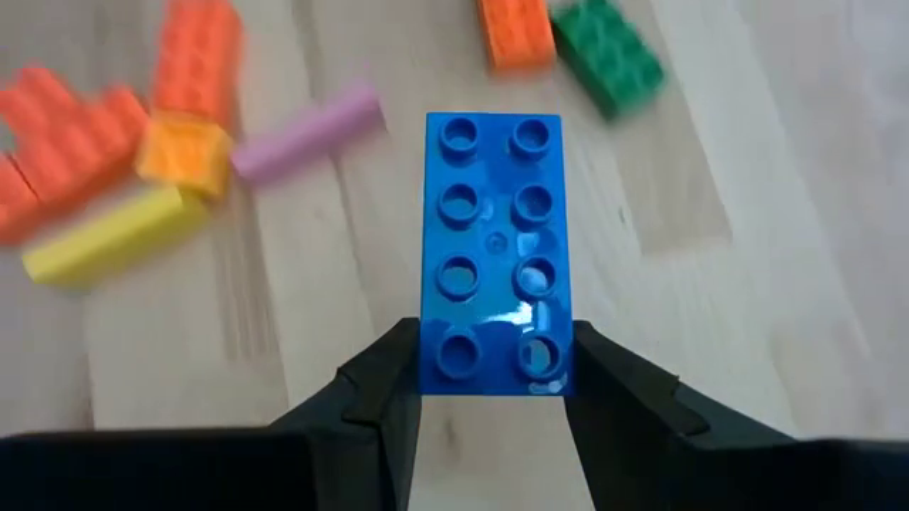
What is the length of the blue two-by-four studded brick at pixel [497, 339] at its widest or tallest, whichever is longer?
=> 6.3 cm
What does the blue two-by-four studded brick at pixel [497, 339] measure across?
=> 3.1 cm
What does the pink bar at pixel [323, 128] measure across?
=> 2.1 cm
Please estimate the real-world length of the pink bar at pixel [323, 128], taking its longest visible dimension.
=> 7.5 cm
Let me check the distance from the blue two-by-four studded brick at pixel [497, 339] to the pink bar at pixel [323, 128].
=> 16.7 cm
